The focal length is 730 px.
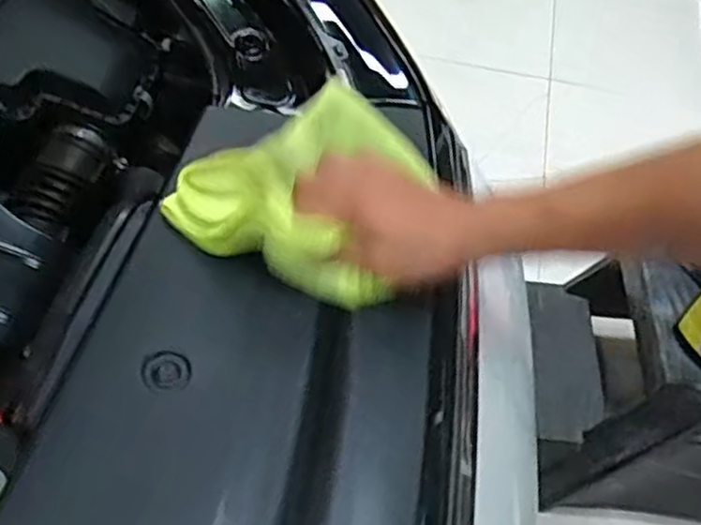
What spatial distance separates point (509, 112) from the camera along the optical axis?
2.06 metres

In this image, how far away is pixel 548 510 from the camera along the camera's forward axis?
137.3 centimetres

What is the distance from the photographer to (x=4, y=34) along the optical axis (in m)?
0.75

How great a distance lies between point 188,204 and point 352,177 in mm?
124

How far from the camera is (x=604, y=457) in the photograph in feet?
4.09

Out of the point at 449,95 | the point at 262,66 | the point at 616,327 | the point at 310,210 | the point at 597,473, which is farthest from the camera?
the point at 449,95

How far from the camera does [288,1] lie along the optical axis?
0.71 meters

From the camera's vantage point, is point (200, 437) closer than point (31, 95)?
Yes

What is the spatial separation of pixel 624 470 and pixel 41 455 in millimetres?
1041

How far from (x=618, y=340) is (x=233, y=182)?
131.6 centimetres

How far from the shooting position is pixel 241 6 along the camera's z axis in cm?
72.1

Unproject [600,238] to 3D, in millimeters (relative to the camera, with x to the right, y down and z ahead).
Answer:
(157, -15, 462)

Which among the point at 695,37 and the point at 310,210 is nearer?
the point at 310,210

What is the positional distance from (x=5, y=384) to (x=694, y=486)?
116.8 cm

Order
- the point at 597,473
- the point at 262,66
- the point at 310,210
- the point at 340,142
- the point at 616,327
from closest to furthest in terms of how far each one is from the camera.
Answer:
the point at 310,210, the point at 340,142, the point at 262,66, the point at 597,473, the point at 616,327

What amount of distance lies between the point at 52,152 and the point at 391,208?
42.9 centimetres

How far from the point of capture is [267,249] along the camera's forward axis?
1.714 ft

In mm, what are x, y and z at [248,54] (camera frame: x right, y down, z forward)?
(-99, -202, 714)

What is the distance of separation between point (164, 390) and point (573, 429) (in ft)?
3.18

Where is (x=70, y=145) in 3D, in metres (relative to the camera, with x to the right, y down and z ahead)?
(-0.291, -0.122, 0.766)

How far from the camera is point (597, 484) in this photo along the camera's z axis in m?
1.31

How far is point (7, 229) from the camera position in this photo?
0.65 metres
